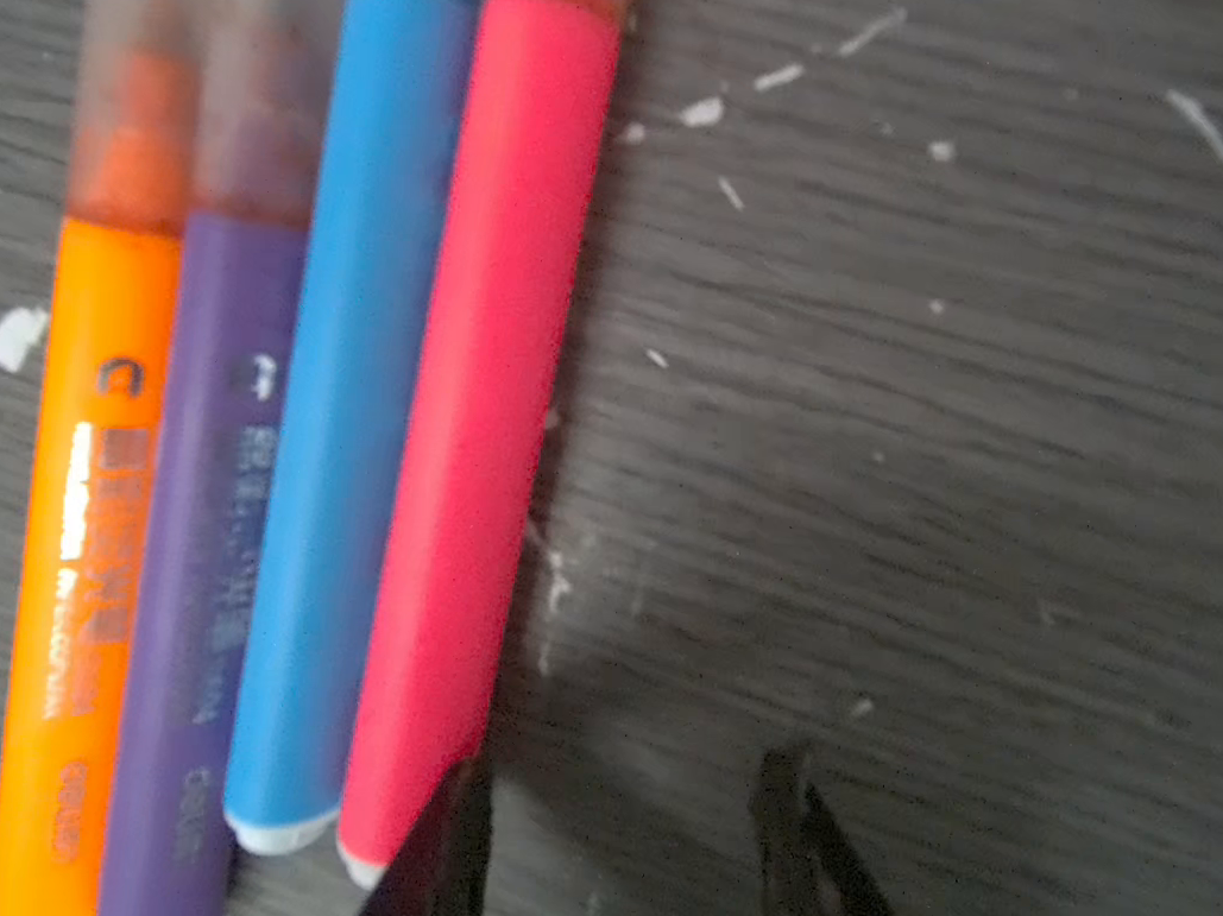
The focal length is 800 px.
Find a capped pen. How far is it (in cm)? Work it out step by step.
Location: (341, 364)
Opposite edges: (312, 227), (439, 246)
Size in pixels = √((439 − 312)² + (246 − 227)²) = 128 px
Physical size ≈ 1.4 cm
Distance = focal length × physical size / size in pixels = 800 × 1.4 / 128 = 8.8 cm
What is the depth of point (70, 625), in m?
0.101
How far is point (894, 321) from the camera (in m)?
0.090
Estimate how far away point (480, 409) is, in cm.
8.7
